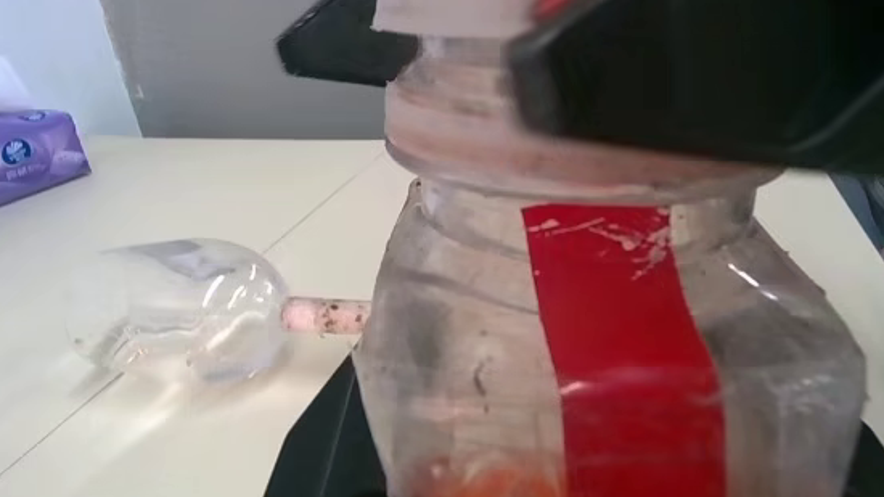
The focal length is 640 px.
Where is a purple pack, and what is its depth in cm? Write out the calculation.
Location: (34, 145)
Endpoints: (37, 111), (37, 190)
Size in pixels = 190 - 111 = 79 px
Physical size: about 7.4 cm
Depth = focal length * physical size / size in pixels = 640 * 7.4 / 79 = 59.9 cm
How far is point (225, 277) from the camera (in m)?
0.287
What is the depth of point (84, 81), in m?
0.758
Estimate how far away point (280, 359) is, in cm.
32.1
